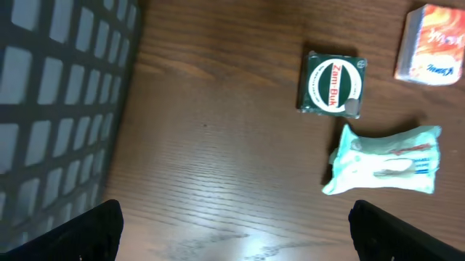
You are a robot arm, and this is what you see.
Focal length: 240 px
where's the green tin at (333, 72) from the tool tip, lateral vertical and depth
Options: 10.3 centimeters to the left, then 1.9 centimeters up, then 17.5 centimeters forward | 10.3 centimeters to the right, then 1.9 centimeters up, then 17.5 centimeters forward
10.3 centimeters to the right, then 1.9 centimeters up, then 17.5 centimeters forward
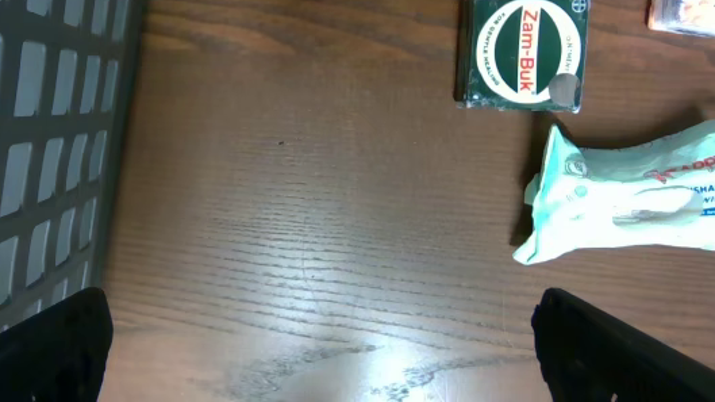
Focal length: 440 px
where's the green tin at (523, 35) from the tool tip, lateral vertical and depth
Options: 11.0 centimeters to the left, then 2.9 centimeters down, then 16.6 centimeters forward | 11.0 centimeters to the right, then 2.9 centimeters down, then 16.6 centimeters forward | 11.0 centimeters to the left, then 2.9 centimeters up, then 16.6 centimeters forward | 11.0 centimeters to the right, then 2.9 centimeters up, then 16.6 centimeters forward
11.0 centimeters to the right, then 2.9 centimeters up, then 16.6 centimeters forward
